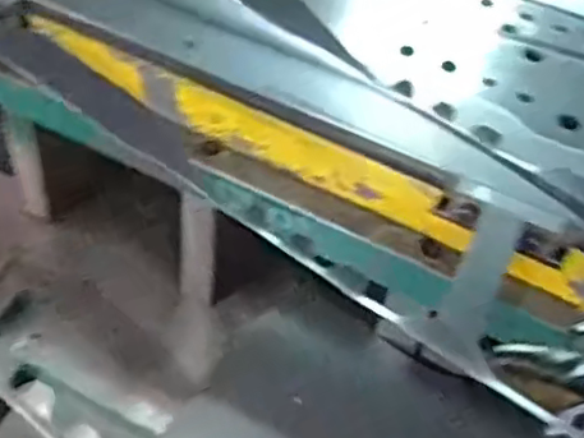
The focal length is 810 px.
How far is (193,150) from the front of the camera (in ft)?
2.360

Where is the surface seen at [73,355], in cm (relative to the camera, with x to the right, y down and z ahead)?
(-21.4, 13.2, 80.0)

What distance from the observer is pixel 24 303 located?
0.847m

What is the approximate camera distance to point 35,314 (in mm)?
839

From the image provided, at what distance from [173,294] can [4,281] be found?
19.1cm

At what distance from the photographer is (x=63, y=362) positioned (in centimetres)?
79.8

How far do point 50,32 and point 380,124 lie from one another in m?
0.309

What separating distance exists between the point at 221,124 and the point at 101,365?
0.897 ft

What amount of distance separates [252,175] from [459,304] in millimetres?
210

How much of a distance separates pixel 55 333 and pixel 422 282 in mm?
395

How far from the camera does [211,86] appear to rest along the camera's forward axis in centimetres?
68.0

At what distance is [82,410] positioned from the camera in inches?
31.07

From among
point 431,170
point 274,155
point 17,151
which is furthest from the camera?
point 17,151

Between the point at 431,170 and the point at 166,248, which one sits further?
the point at 166,248

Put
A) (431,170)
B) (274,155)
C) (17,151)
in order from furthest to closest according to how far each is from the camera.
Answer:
(17,151)
(274,155)
(431,170)

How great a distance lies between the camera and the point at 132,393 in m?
0.785

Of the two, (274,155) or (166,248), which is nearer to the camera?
(274,155)

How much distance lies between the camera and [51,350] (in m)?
0.802

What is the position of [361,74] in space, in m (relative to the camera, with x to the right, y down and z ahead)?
(0.057, -0.121, 0.671)

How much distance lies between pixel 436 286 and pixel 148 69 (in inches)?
11.99

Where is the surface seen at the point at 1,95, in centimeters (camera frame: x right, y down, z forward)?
(-29.0, -12.3, 78.5)

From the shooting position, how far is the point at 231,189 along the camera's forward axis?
707mm
